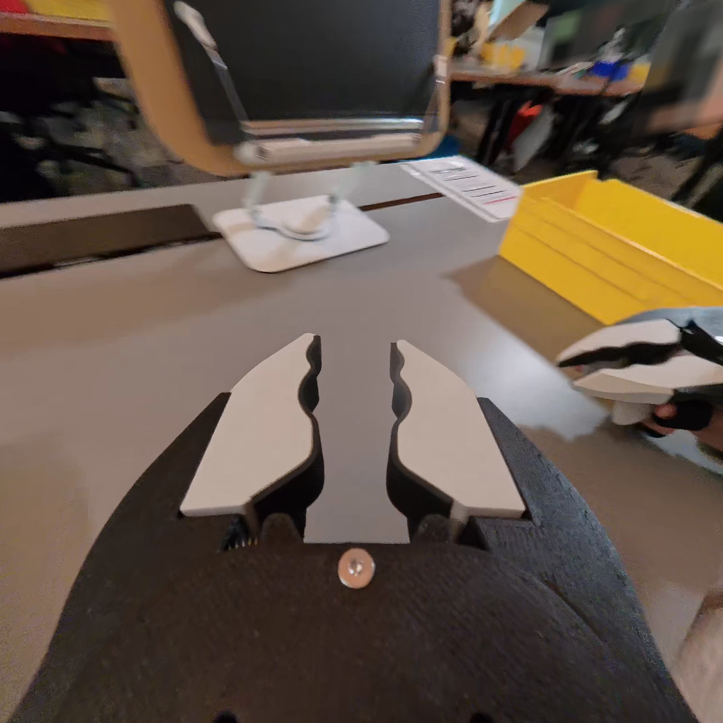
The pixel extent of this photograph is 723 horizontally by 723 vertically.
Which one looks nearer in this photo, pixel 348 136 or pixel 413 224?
pixel 348 136

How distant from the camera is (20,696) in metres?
0.154

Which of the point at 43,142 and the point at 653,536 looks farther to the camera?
the point at 43,142

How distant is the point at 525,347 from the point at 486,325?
0.172 ft

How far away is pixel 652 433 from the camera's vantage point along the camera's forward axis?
299 mm

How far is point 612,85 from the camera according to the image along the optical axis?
2730 mm

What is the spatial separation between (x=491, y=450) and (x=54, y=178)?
8.819ft

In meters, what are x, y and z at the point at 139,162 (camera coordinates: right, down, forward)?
(-1.546, -1.391, 2.116)

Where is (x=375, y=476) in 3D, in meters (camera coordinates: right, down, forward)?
(0.012, 0.093, 0.247)

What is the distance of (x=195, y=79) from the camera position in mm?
241

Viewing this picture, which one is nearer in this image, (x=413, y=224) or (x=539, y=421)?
(x=539, y=421)

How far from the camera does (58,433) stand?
0.235 m

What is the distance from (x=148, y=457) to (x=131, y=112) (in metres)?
3.668

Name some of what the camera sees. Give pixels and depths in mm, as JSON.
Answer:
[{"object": "bare grey table", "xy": [196, 352], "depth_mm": 300}, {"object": "paper sheet", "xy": [465, 183], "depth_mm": 679}, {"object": "yellow bin", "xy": [610, 250], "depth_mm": 370}]

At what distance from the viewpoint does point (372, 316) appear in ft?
1.205

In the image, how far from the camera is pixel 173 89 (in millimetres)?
239

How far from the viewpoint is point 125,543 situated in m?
0.057

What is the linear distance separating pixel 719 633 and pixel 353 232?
547mm
